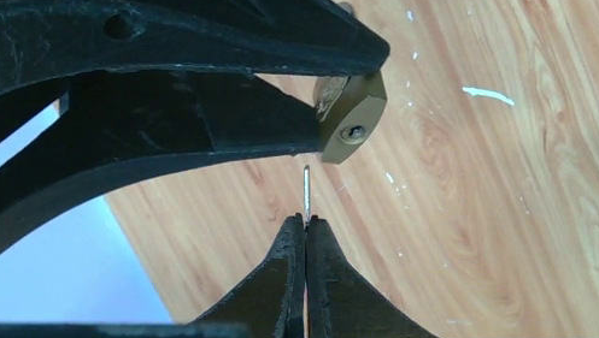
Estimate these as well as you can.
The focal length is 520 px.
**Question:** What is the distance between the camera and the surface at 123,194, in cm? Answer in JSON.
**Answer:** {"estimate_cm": 71.1}

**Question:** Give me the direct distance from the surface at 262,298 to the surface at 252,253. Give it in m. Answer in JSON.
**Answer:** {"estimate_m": 0.491}

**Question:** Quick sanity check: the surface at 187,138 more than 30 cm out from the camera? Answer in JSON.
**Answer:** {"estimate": false}

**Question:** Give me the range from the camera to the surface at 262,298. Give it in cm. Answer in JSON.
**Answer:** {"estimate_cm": 8.6}

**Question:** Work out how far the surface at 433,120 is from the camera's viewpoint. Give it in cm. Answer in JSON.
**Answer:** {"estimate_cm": 35.7}

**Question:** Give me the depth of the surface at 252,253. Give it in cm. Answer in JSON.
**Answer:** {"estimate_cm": 57.0}

